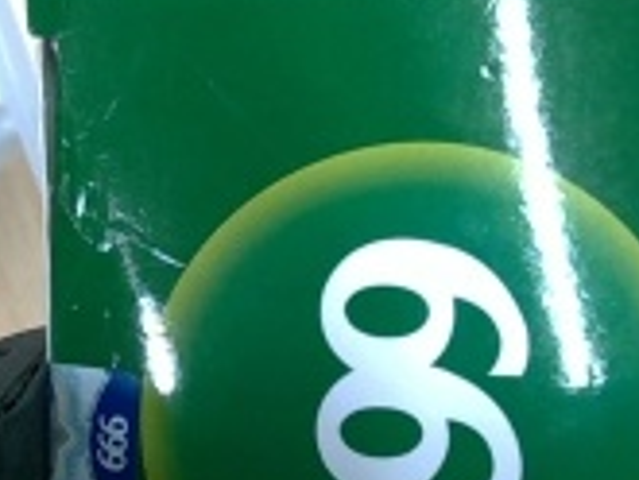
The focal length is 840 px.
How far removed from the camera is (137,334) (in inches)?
3.21

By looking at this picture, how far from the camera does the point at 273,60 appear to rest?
81 mm

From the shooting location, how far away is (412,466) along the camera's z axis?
0.263ft

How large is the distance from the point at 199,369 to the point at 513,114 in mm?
38

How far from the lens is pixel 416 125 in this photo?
0.08 m

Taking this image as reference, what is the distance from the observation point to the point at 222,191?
0.08 meters

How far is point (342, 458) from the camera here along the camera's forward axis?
0.08 m

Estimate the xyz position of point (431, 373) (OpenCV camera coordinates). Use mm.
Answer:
(11, 13, 80)

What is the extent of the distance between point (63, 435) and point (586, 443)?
5.2 centimetres

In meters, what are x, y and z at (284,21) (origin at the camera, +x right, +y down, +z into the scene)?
(-0.003, -0.020, 0.080)

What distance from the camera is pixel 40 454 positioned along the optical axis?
0.08m

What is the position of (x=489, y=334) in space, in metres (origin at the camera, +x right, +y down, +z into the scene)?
(0.016, 0.009, 0.080)

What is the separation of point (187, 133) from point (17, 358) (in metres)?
0.03

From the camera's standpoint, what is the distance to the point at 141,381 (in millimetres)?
81

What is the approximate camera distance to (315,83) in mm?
80

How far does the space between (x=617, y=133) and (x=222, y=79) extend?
3.7cm
